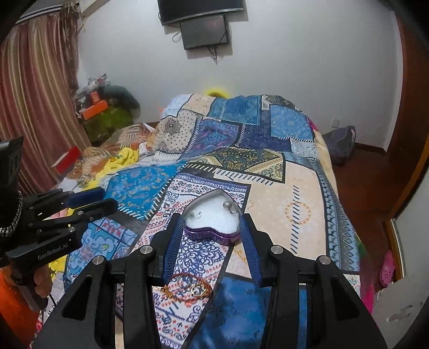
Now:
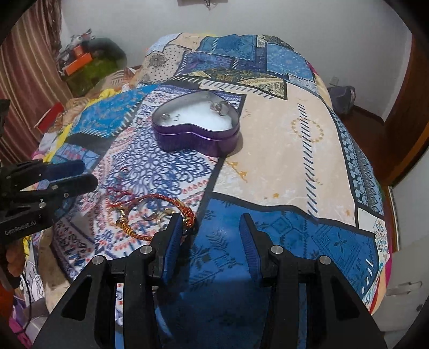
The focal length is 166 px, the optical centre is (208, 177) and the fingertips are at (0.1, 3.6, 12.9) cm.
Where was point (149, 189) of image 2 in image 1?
[183, 268]
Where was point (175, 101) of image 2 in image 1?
[197, 200]
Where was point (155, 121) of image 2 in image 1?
[184, 220]
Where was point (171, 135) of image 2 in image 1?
[196, 233]
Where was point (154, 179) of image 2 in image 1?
[186, 261]
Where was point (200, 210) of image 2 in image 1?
[216, 284]
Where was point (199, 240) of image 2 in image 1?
[216, 301]
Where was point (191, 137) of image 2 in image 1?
[210, 233]
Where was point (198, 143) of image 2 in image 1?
[215, 237]
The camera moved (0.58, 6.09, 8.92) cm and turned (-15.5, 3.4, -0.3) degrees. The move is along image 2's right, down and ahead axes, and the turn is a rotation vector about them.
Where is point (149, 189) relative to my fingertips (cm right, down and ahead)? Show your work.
In image 1: (183, 268)
Lens distortion: too large to triangulate
Depth ≈ 15.9 cm
Right of the camera ≈ -5.9 cm
Down from the camera ≈ 1.2 cm
From the fingertips = (right, down, depth) − fingertips = (-5.9, 1.2, 15.9) − (0.1, 3.6, 12.9) = (-6.0, -2.4, 3.0) cm
Between the fingers? no
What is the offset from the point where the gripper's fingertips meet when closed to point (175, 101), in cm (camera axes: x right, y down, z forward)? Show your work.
In image 1: (197, 200)
Lens distortion: too large to triangulate
Depth ≈ 19.8 cm
Right of the camera ≈ -4.4 cm
Down from the camera ≈ -10.0 cm
From the fingertips = (right, down, depth) − fingertips = (-4.4, -10.0, 19.8) − (0.1, 3.6, 12.9) = (-4.5, -13.6, 6.9) cm
Between the fingers? no
